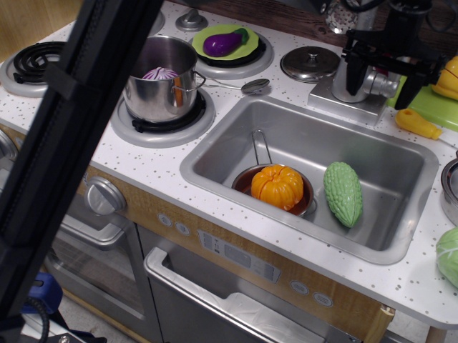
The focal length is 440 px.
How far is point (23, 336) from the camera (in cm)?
26.3
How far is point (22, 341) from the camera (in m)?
0.260
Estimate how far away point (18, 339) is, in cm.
26.1
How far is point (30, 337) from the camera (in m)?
0.262
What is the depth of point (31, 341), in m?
0.260
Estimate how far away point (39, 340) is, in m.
0.261
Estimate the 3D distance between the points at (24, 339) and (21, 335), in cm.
0.3
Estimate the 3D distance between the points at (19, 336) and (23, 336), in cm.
0.2
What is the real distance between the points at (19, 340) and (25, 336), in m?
0.003
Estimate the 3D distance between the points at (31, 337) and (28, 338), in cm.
0.2
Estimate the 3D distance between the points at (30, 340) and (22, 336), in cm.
0.6
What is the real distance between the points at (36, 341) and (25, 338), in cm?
0.8
